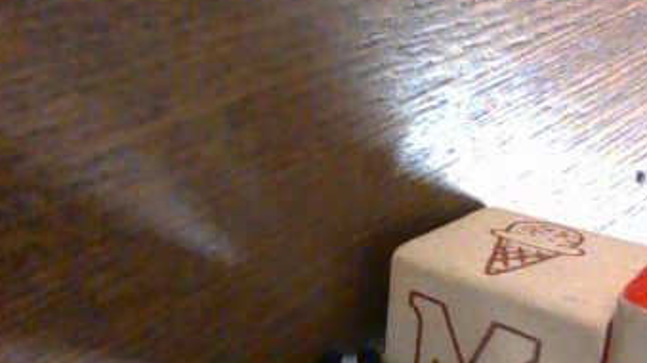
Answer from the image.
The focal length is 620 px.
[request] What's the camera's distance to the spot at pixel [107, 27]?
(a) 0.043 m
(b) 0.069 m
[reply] (b)
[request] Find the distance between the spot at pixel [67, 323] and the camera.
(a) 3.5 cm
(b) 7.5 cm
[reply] (b)
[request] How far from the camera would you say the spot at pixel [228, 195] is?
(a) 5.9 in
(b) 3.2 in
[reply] (b)
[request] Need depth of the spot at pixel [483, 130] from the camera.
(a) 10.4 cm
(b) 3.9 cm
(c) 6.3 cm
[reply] (a)
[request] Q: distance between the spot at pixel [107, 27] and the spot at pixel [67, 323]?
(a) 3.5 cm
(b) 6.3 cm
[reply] (a)
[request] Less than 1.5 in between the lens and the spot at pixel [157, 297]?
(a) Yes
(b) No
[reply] (b)
